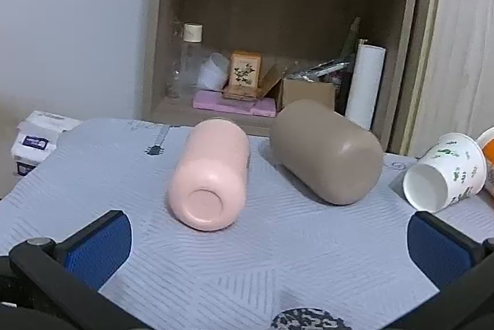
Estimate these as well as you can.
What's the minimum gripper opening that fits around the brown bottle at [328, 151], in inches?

approximately 3.0in

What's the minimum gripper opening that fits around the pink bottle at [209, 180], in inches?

approximately 2.1in

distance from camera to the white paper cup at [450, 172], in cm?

approximately 39.4cm

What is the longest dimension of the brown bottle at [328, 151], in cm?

approximately 12.3cm

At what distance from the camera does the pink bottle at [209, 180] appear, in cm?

approximately 31.5cm

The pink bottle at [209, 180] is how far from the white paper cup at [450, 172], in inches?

approximately 9.3in

